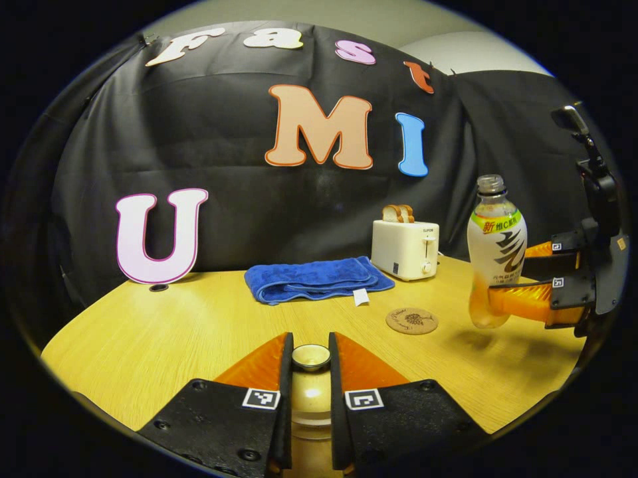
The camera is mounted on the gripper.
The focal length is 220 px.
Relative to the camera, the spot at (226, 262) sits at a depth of 60.7 cm.
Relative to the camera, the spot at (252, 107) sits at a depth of 51.2 cm.
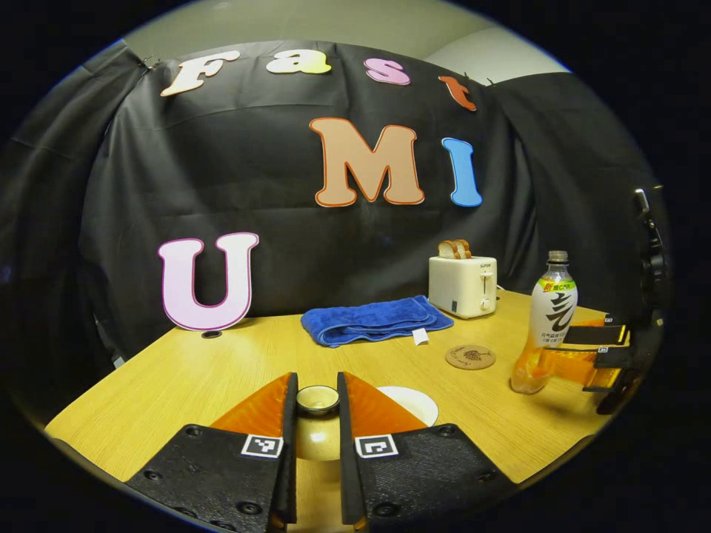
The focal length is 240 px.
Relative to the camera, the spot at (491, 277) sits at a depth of 57.2 cm.
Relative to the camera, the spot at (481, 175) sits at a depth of 82.9 cm.
